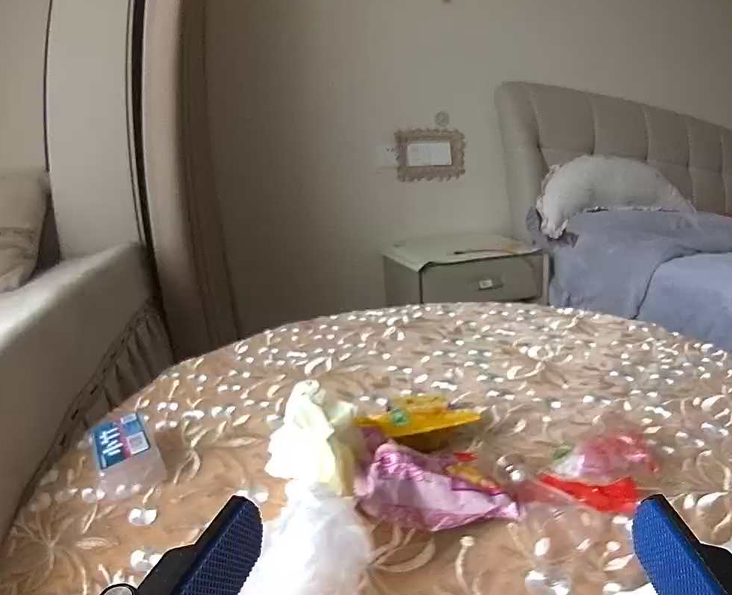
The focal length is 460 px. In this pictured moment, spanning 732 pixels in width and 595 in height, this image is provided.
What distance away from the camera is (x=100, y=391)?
0.594 meters

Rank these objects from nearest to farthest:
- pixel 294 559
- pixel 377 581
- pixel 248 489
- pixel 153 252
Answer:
pixel 294 559 → pixel 377 581 → pixel 248 489 → pixel 153 252

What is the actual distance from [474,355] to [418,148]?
1.297 m

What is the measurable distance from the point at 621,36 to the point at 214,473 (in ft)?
7.575

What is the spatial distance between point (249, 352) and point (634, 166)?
168.6 cm

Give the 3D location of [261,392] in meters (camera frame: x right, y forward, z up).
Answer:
(-0.107, 0.448, -0.092)

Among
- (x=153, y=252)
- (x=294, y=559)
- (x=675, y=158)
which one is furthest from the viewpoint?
(x=675, y=158)

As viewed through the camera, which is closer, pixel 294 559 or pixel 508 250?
pixel 294 559

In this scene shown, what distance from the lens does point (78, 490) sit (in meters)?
0.313

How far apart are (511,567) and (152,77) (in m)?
1.142

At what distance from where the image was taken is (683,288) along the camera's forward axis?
94.4 centimetres

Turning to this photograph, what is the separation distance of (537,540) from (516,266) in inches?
51.13

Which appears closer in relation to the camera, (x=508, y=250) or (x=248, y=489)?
(x=248, y=489)

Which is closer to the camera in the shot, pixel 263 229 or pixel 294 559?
pixel 294 559

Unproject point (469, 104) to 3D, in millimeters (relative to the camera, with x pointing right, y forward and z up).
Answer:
(361, 1617, 747)

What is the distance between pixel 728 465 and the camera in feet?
0.809

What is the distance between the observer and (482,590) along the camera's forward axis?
0.198 m

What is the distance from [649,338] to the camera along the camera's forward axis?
479mm

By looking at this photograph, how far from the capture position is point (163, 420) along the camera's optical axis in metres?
0.414

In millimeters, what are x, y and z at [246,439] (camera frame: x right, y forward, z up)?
(-105, 369, -116)

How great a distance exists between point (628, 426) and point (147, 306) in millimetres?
981

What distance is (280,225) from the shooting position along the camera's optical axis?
156.7 cm

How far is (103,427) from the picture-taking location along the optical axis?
350mm
